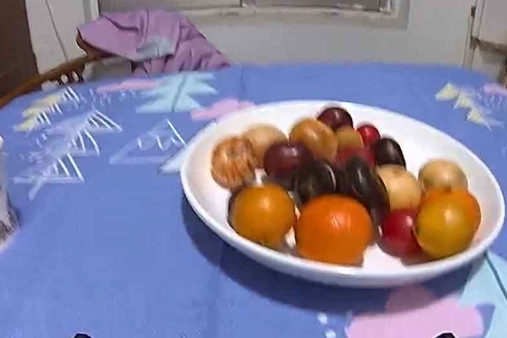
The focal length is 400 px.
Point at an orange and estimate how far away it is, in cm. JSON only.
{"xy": [335, 226], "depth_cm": 22.7}
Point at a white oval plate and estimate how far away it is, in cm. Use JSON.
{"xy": [422, 141], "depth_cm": 36.6}
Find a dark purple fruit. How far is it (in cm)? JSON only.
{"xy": [385, 150], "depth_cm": 31.2}
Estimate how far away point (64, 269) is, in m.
0.259
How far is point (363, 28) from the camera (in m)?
1.294
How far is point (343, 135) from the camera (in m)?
0.349
